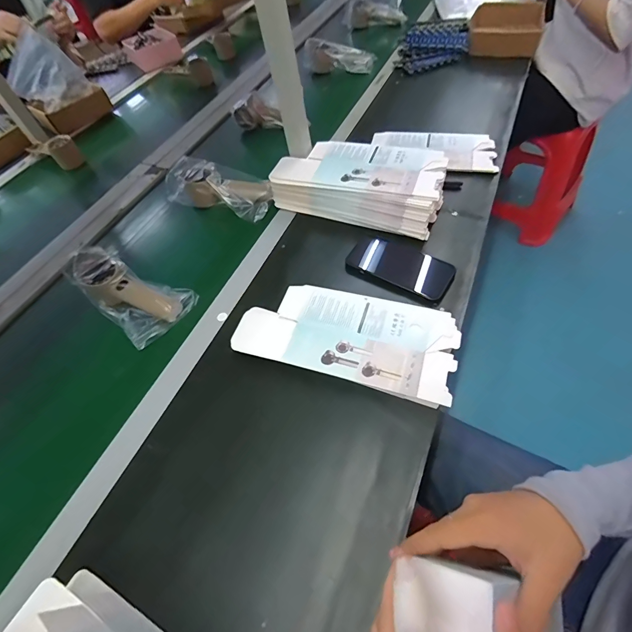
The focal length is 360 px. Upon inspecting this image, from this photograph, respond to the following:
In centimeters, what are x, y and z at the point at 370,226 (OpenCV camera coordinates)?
(8.9, -14.5, 58.6)

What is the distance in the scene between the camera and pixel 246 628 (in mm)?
317

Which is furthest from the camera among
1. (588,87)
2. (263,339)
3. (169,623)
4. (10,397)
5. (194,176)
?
(588,87)

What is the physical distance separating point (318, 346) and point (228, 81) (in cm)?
112.1

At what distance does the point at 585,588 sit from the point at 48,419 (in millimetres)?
724

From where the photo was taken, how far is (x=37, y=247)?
978mm

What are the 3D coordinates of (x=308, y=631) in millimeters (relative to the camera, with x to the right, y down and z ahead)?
(-7, 274, 315)

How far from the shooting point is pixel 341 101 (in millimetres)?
996

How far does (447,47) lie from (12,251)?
48.04 inches

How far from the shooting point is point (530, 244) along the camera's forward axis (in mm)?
1557

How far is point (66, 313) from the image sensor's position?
2.146ft

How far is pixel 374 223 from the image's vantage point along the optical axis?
576 millimetres

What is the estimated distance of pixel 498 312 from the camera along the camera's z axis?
166.0cm

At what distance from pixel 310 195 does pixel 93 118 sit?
79.0 cm

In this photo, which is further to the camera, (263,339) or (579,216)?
(579,216)

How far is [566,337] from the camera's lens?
195.8 cm

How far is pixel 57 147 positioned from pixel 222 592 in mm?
946

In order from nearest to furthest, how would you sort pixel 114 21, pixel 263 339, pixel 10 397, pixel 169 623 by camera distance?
pixel 169 623 < pixel 263 339 < pixel 10 397 < pixel 114 21

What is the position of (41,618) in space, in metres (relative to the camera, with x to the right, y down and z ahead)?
(-0.186, 0.205, 0.246)

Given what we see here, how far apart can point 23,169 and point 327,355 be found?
0.988 metres

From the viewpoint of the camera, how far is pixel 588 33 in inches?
38.40

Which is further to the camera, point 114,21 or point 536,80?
point 114,21

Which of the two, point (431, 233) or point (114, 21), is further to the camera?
point (114, 21)
